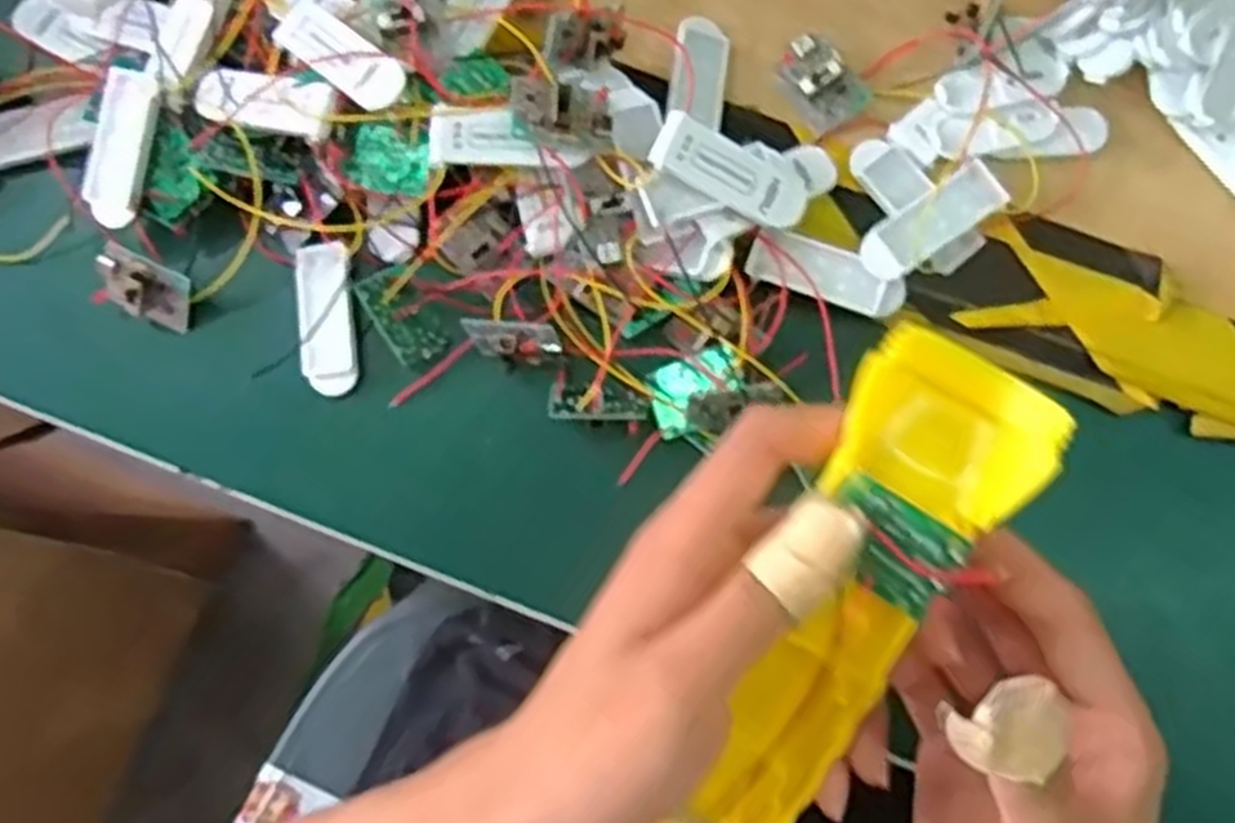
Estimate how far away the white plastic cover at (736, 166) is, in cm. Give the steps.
Endpoints: (658, 137), (806, 209)
Actual size ≈ 5.9 cm
Size in pixels = √((806 - 658)² + (209 - 137)²) = 165 px
Focal length ≈ 1030 px
Distance = focal length · actual size / size in pixels = 1030 · 5.9 / 165 = 36.8 cm
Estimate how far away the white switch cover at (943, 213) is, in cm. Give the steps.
Endpoints: (866, 268), (997, 178)
Actual size ≈ 5.9 cm
Size in pixels = √((997 - 866)² + (268 - 178)²) = 159 px
Distance = focal length · actual size / size in pixels = 1030 · 5.9 / 159 = 38.2 cm
